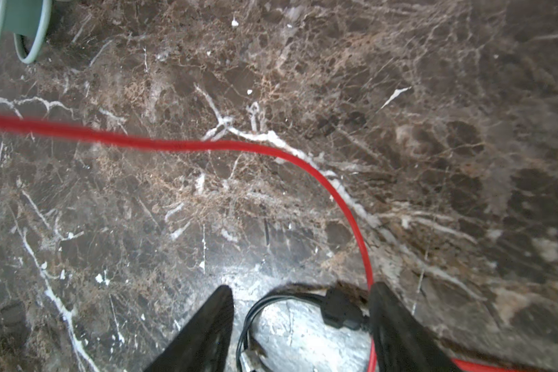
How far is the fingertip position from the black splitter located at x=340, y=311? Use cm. ~4.4 centimetres
